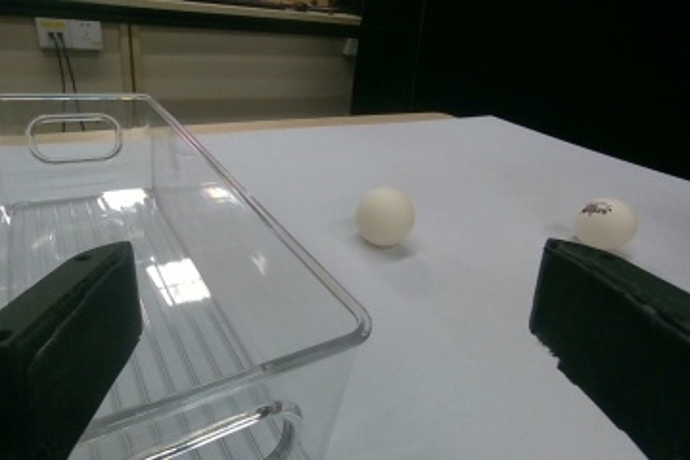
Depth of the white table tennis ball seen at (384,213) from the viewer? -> 10.6 in
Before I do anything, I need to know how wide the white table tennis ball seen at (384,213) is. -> 1.4 in
